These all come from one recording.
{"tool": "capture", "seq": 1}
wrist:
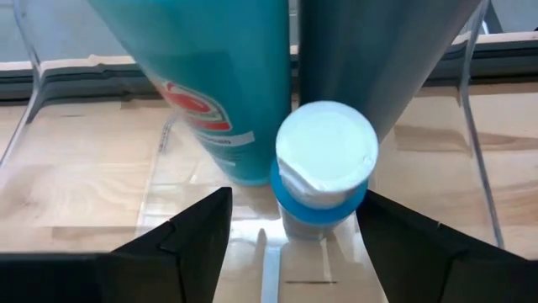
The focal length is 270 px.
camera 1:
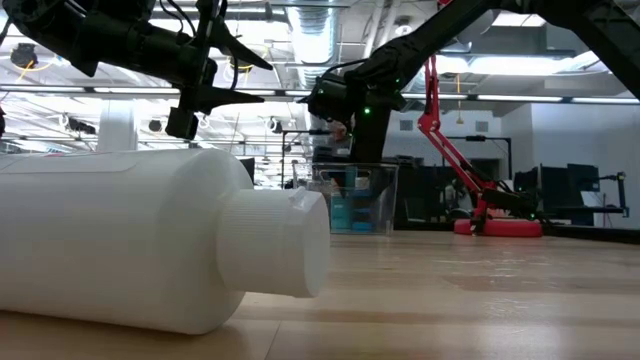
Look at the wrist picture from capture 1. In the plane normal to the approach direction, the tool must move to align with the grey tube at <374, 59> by 1.9 centimeters right and 5.3 centimeters up.
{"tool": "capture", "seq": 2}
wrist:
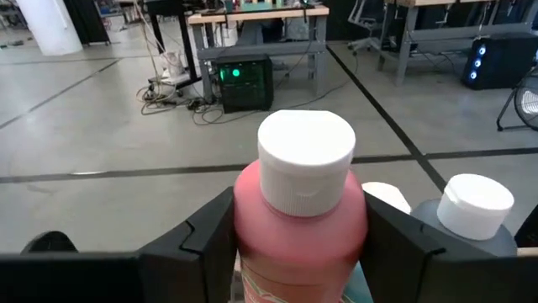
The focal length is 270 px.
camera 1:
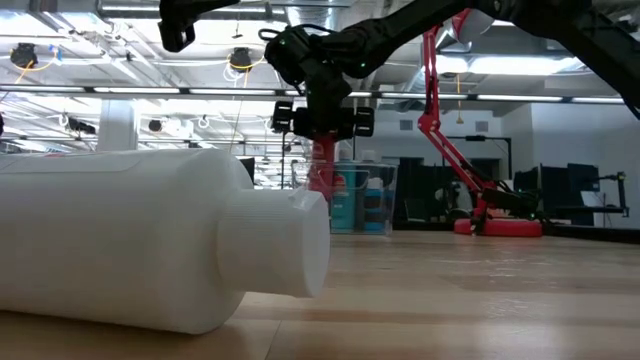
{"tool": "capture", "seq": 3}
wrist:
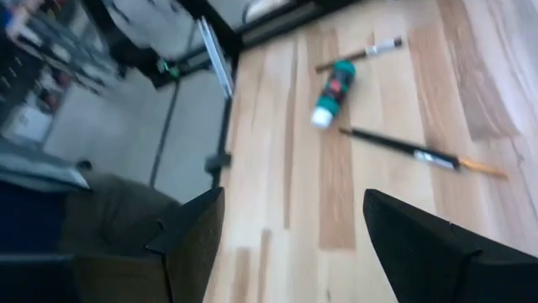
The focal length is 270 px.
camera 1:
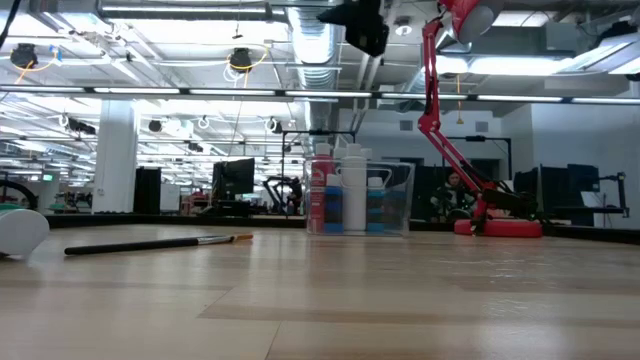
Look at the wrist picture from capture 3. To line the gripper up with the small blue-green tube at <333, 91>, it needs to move 7.9 centimeters right.
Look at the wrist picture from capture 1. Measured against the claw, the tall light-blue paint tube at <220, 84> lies left.
